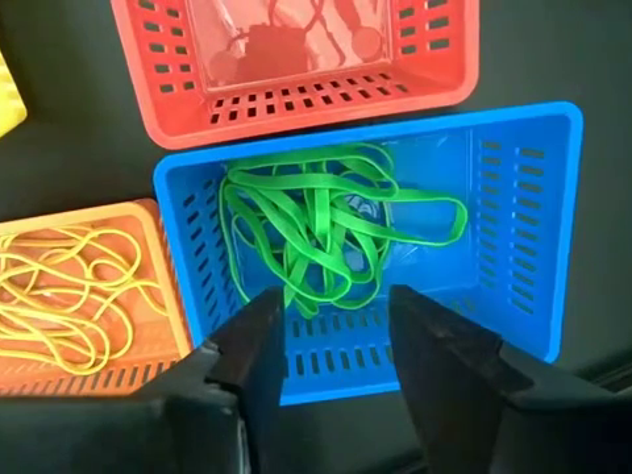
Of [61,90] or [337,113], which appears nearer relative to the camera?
[337,113]

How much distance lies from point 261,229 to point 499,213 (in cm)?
11.2

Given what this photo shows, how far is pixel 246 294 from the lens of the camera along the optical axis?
0.735ft

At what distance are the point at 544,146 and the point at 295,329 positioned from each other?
13.9 centimetres

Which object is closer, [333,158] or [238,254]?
[333,158]

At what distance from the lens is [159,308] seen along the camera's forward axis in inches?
8.62

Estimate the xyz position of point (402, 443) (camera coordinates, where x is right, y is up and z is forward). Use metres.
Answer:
(0.054, -0.130, 0.272)

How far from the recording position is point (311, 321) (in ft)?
0.738

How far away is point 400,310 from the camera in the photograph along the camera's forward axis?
9.3cm

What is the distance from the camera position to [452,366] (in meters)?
0.072

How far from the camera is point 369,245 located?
0.695ft

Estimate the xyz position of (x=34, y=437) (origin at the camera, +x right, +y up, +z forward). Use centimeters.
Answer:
(-2.3, -1.6, 3.3)

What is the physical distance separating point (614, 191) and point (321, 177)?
0.518 feet

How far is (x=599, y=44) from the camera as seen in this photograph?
20.5 cm

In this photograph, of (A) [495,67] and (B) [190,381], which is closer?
(B) [190,381]

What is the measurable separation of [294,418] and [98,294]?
13.7 centimetres

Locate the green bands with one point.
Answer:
[317, 225]

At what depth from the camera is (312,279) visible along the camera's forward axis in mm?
228
